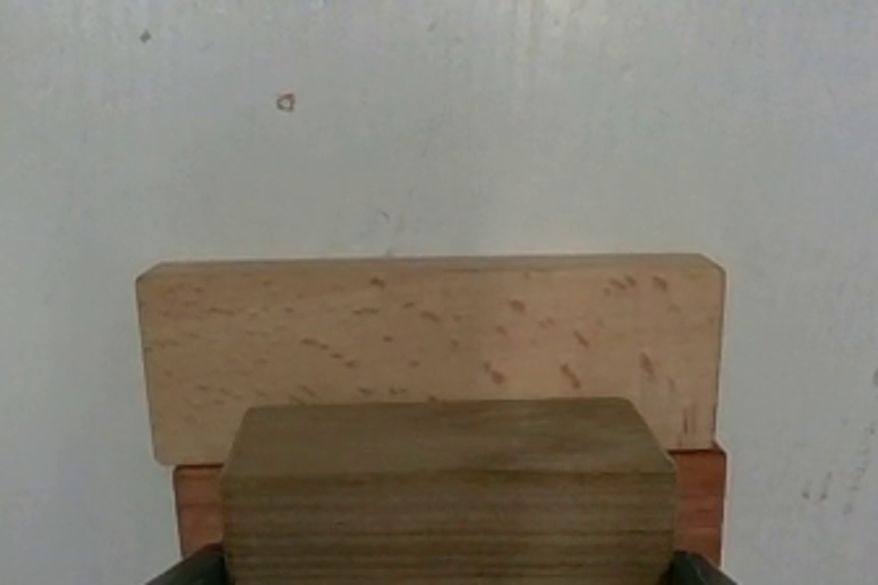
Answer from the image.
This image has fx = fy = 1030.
> If you sort the light bar at (432, 343) and the reddish bar at (701, 500) by x ascending, which is at index 0, the reddish bar at (701, 500) or the light bar at (432, 343)?
The light bar.
> Looking at the front of a transparency of this image, is the light bar at (432, 343) on the right or left of the reddish bar at (701, 500)?
Left.
